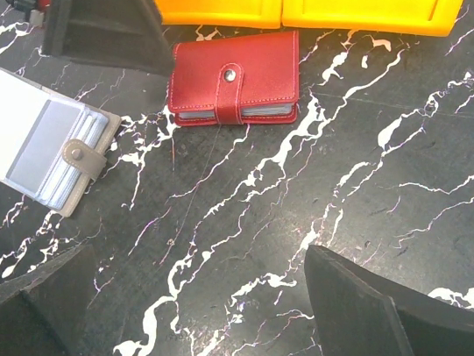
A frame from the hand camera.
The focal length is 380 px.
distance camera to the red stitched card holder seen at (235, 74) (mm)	296
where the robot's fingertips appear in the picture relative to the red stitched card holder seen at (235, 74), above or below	below
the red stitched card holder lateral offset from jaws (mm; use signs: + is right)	29
